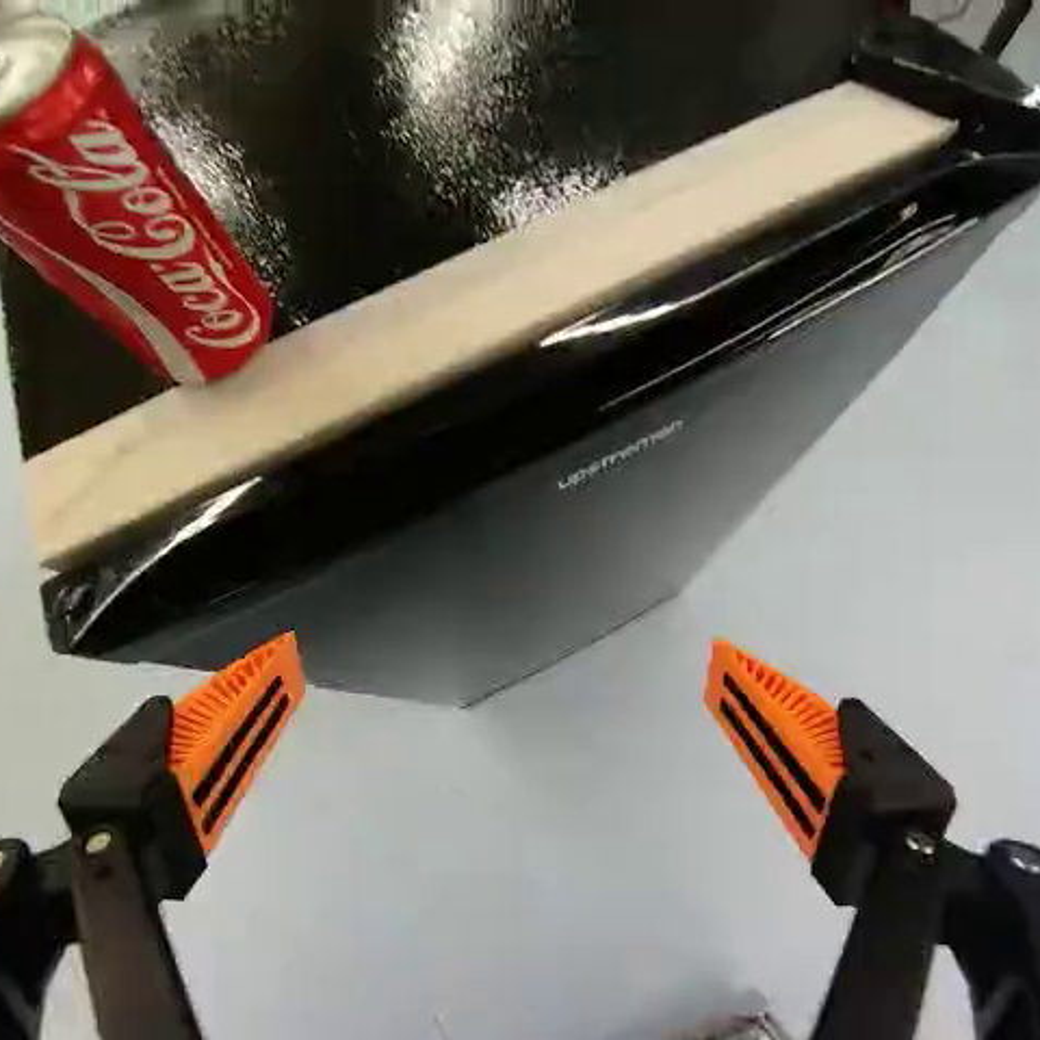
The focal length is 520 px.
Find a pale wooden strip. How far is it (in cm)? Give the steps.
Location: (490, 280)
Edges: (29, 521), (914, 106)
Size in the image = √((914 - 29)² + (521 - 106)²) = 977 px
Physical size ≈ 43.9 cm
Distance = focal length × physical size / size in the image = 520 × 43.9 / 977 = 23.4 cm
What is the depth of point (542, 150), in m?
0.256
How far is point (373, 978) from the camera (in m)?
0.812
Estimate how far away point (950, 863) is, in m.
0.105
